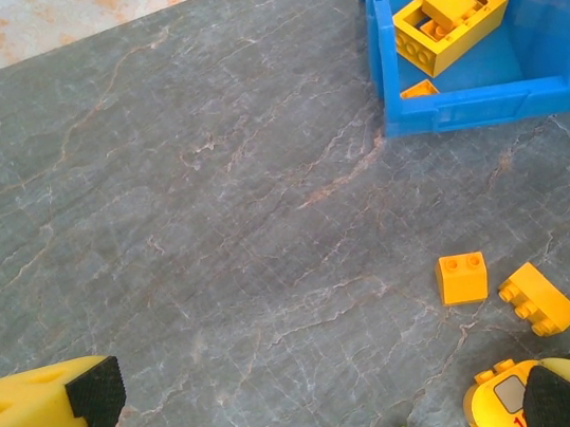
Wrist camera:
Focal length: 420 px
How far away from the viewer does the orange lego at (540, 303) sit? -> about 28.4 centimetres
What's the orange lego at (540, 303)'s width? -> about 3.1 centimetres
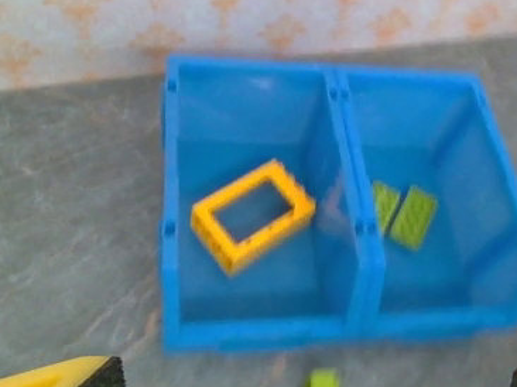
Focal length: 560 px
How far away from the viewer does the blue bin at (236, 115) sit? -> about 54.8 centimetres
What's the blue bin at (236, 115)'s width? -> about 15.0 centimetres
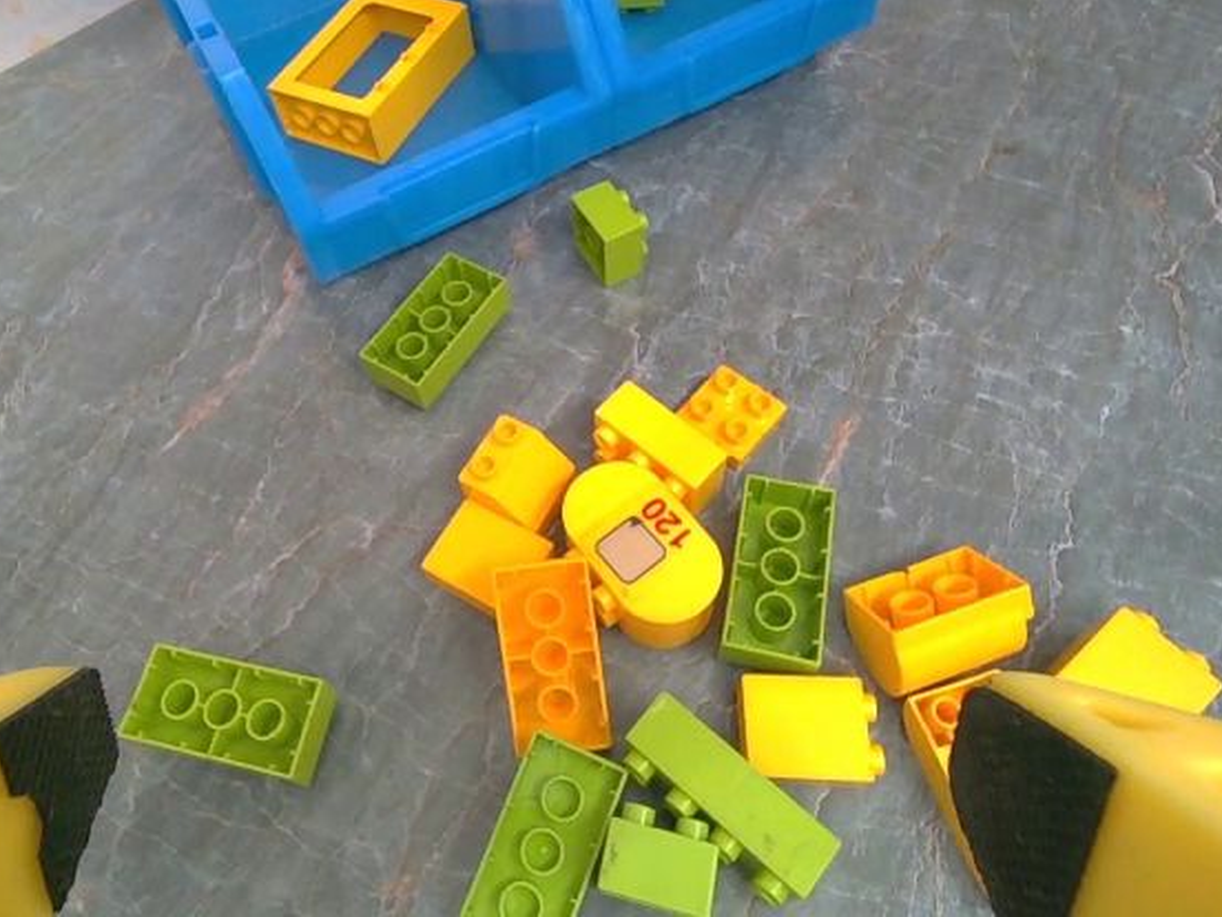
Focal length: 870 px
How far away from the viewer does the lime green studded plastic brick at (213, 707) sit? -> about 29.1 centimetres
